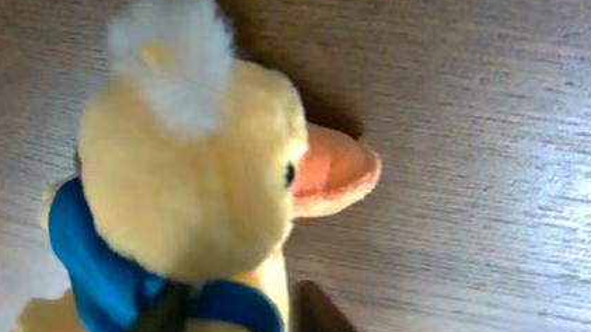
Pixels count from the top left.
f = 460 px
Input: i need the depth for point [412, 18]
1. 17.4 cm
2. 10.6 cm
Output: 2. 10.6 cm
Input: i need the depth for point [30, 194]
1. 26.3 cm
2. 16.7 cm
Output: 2. 16.7 cm
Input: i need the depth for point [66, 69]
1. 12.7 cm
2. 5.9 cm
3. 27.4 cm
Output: 1. 12.7 cm
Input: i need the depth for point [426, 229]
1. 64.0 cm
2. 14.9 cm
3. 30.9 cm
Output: 2. 14.9 cm
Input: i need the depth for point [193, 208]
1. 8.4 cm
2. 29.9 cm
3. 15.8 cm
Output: 1. 8.4 cm
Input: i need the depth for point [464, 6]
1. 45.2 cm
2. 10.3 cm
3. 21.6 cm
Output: 2. 10.3 cm
